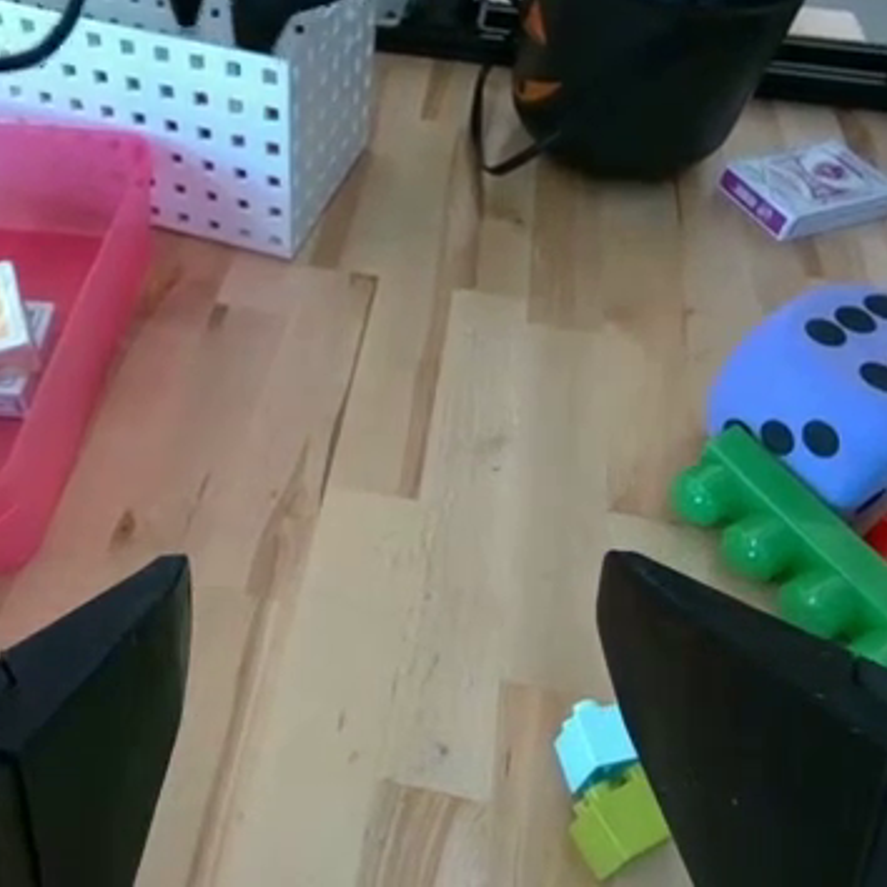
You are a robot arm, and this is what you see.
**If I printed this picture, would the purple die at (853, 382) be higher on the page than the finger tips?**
Yes.

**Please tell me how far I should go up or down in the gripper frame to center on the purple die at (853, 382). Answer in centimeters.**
It's 3.2 centimeters down in the gripper's frame.

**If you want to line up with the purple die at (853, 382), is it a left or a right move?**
The answer is right.

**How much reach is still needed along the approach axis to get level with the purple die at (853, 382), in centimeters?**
Approx. 21.7 centimeters.

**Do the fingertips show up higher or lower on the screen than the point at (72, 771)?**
In the image, the fingertips appear higher than the point at (72, 771).

